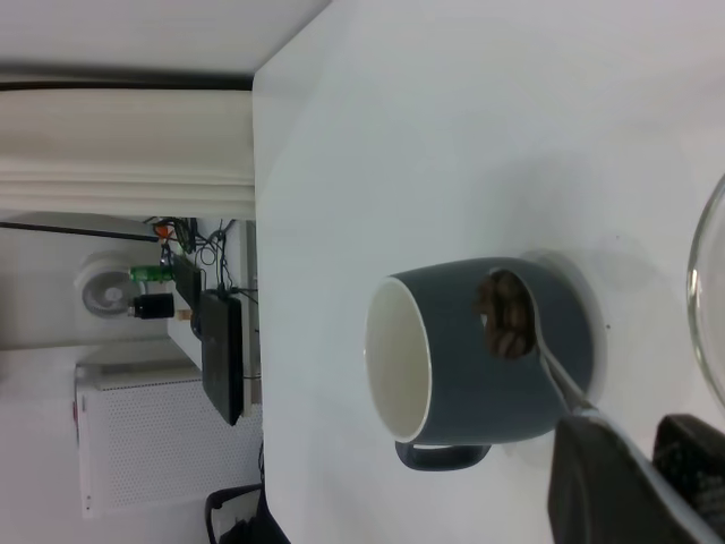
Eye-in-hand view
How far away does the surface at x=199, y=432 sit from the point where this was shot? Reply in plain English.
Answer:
Roughly 2891 millimetres from the viewpoint.
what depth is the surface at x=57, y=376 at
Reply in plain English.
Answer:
2832 millimetres, roughly.
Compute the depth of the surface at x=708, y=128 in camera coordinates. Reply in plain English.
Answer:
263 millimetres from the camera.
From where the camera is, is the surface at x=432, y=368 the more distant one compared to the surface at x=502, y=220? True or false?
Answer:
False
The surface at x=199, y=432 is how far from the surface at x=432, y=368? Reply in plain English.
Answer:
Straight line: 2759 millimetres.
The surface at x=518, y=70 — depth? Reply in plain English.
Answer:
Around 371 millimetres.
